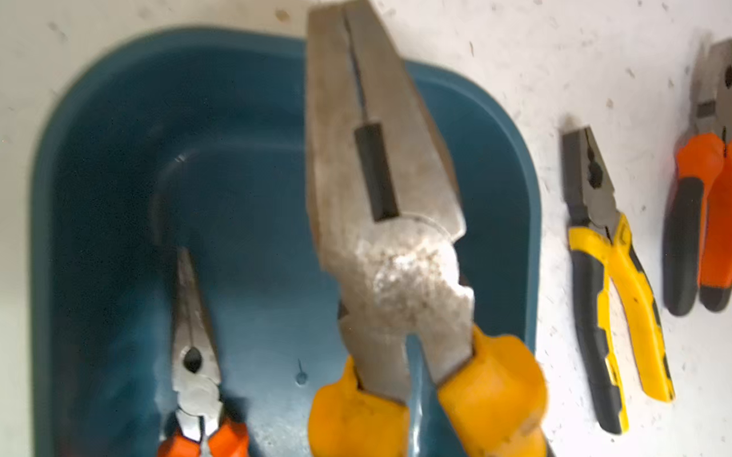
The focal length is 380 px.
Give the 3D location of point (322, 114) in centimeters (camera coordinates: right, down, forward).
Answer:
(-0.8, -1.9, 7.3)

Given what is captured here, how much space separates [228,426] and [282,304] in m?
0.055

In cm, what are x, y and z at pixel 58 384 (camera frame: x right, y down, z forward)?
(-8.7, 4.1, 10.4)

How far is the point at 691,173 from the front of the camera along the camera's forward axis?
0.810ft

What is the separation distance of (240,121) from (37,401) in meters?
0.116

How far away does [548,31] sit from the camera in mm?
230

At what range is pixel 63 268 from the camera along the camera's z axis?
0.353 feet

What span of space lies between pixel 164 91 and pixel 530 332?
15.5cm

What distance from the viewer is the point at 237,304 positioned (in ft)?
0.576

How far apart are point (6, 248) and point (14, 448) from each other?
3.08 inches

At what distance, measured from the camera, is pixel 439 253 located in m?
0.070

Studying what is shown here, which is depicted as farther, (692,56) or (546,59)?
(692,56)

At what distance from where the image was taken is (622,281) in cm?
23.3

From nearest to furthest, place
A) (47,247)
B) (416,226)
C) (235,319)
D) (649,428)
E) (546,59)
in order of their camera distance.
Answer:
(416,226)
(47,247)
(235,319)
(546,59)
(649,428)

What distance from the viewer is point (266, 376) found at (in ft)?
0.586

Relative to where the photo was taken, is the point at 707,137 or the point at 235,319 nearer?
the point at 235,319

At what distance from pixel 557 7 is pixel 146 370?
27.8cm

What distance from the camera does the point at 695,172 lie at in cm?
24.6

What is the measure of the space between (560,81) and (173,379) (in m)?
0.250

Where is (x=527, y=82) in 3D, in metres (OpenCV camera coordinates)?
(0.091, -0.076, 0.226)

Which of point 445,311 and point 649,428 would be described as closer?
point 445,311

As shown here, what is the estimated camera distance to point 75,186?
11.3cm

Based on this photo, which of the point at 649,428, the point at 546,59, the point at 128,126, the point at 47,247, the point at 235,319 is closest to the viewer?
the point at 47,247
